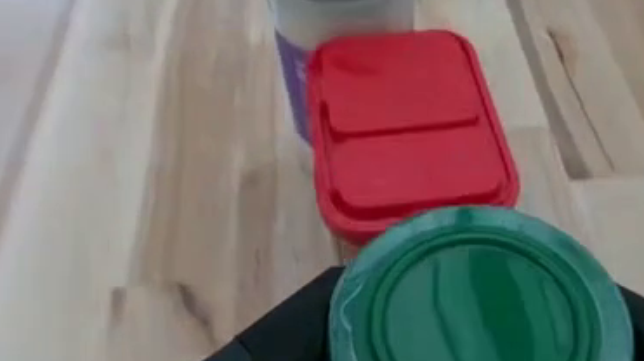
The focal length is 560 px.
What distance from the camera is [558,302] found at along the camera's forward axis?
7.8 centimetres

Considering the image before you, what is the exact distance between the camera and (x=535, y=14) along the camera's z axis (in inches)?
11.20

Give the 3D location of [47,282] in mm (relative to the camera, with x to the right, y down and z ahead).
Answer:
(-97, 37, 219)

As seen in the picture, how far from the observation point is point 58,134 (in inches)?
10.31

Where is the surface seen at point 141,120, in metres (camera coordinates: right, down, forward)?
(-0.077, -0.026, 0.263)

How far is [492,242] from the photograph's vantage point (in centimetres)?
8.6

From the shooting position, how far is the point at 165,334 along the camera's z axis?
0.661 feet

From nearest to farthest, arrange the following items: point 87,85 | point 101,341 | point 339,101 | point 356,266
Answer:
point 356,266, point 339,101, point 101,341, point 87,85

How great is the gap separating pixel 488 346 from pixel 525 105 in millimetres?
195

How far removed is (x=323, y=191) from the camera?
5.22 inches

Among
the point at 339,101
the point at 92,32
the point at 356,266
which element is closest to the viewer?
the point at 356,266

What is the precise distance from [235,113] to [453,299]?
0.19 meters

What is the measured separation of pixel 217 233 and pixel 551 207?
0.13m

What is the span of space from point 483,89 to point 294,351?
3.95 inches

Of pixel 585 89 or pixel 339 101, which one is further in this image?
pixel 585 89

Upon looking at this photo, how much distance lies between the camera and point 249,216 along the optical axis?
0.23 m

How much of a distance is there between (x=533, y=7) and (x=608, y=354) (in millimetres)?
257

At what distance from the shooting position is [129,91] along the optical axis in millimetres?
275

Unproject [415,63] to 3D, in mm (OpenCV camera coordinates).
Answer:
(26, -32, 152)

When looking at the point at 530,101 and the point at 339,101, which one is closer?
the point at 339,101

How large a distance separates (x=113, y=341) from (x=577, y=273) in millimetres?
168

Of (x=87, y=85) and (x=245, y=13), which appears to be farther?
(x=245, y=13)

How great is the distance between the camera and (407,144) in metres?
0.14
